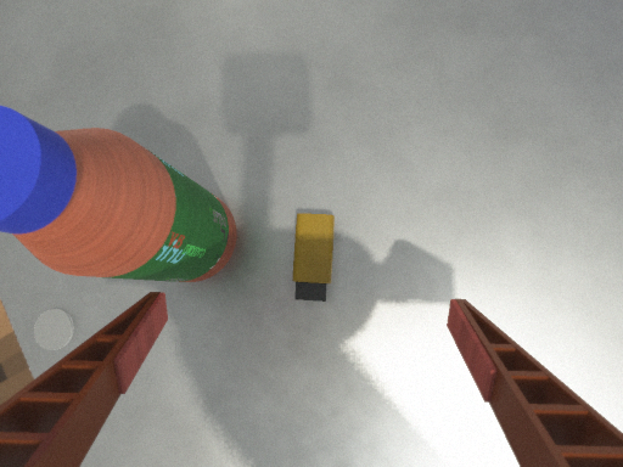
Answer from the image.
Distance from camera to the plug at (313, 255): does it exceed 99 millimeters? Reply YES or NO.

YES

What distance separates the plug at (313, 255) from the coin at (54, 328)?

146 millimeters

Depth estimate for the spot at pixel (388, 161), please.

226 millimeters

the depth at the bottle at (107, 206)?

124 millimeters

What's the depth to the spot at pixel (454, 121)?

226 millimeters

